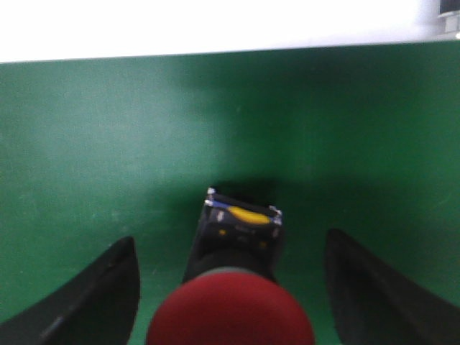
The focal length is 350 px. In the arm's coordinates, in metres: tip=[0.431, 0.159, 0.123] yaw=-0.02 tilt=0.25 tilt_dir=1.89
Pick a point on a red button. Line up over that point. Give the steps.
Red button: pixel (232, 316)
Spot straight below the gripper: (234, 260)
Error right in the image ≈ 0.002 m
Error up in the image ≈ 0.002 m
Image right, in the arm's axes = (cos(yaw), sin(yaw)) = (cos(-0.02), sin(-0.02)) = (1.000, -0.020)
Image up, in the arm's axes = (-sin(yaw), cos(yaw)) = (0.020, 1.000)
Move = error right × image right + error up × image up = 0.002 × (1.000, -0.020) + 0.002 × (0.020, 1.000) = (0.002, 0.002) m
Goal = tip + move = (0.431, 0.159) + (0.002, 0.002) = (0.433, 0.161) m
Distance to move = √(0.002² + 0.002²) = 0.003 m
Lined up before moving (within 0.02 m)? 0.003 < 0.02, so yes
